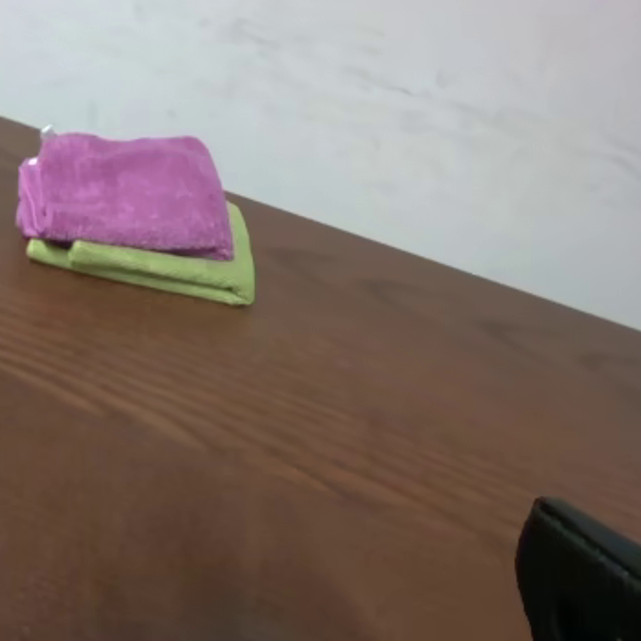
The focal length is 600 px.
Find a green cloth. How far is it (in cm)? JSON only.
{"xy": [204, 277], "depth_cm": 43.7}
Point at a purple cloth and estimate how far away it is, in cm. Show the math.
Location: (118, 193)
Edge pixels: (18, 189), (223, 199)
Size in pixels = sqrt((223 - 18)**2 + (199 - 189)**2) = 205 px
Real size ~ 15.4 cm
Distance from the camera = focal length * real size / size in pixels = 600 * 15.4 / 205 = 45.1 cm
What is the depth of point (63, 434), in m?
0.311
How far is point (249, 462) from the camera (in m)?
0.330
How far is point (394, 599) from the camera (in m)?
0.282
